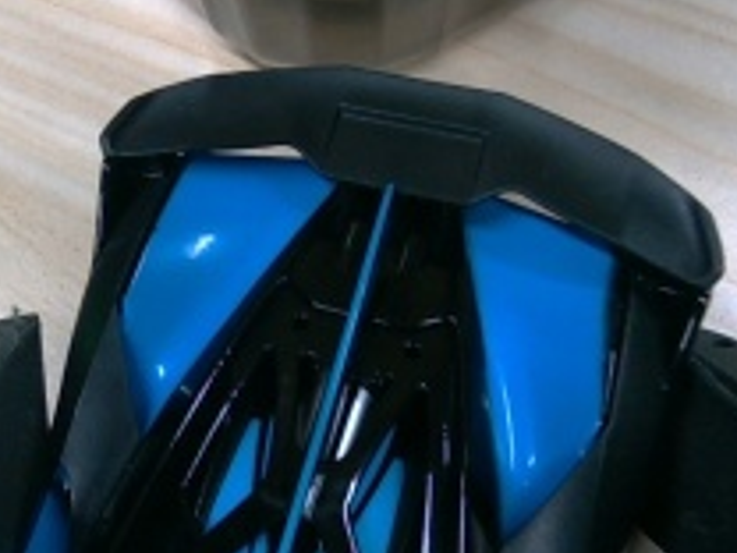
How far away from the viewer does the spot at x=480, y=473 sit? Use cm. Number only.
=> 8.1
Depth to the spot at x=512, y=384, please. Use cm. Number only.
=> 8.3
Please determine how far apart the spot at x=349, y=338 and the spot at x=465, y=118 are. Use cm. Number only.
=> 3.2
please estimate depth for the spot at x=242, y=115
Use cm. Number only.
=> 8.4
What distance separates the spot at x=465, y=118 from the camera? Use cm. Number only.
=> 9.3
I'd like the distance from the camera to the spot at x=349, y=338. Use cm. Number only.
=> 7.6
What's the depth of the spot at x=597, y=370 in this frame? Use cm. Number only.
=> 8.4
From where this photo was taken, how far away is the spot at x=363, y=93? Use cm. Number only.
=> 9.4
